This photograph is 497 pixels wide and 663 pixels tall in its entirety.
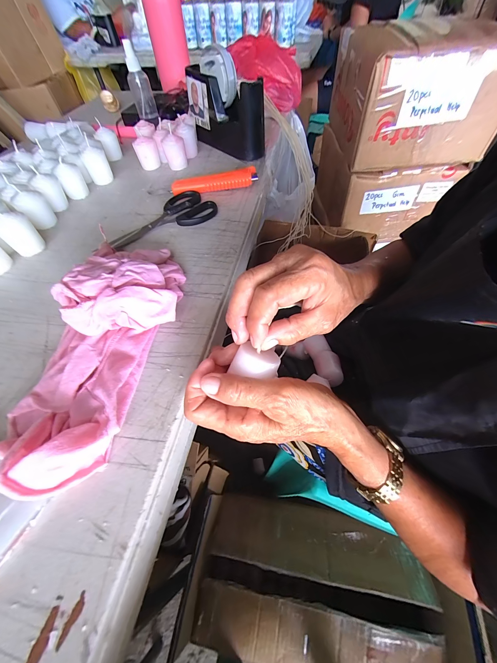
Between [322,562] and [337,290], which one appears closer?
[337,290]

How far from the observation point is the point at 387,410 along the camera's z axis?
0.221 metres

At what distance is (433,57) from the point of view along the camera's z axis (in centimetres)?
49.3

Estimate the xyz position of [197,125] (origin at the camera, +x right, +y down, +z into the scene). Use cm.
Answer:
(-10.6, -42.3, 51.0)

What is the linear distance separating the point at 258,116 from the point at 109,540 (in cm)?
58.0

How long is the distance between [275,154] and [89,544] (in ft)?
1.993

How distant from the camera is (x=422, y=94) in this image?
529mm

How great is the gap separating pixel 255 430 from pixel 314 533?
1.836 feet

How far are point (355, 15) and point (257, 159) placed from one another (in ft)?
4.252

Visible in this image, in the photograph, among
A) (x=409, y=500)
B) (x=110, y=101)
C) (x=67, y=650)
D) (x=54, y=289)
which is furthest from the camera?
(x=110, y=101)

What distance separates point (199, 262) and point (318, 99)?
160.2 centimetres

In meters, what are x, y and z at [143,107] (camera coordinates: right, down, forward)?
(-0.218, -0.465, 0.515)

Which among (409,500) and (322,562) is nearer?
(409,500)

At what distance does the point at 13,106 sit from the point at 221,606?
2640mm

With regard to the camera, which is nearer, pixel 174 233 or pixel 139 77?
pixel 174 233

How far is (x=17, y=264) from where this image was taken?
320mm

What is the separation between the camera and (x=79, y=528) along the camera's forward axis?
162 mm

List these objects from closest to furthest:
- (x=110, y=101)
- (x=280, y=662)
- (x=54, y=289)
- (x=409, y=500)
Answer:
(x=409, y=500)
(x=54, y=289)
(x=280, y=662)
(x=110, y=101)

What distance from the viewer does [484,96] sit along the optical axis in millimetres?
530

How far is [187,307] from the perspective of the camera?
10.56 inches

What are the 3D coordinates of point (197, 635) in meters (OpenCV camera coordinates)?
(-0.095, 0.569, 0.465)

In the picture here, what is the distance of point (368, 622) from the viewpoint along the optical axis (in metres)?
0.435

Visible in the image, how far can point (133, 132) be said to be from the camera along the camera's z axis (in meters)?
0.561
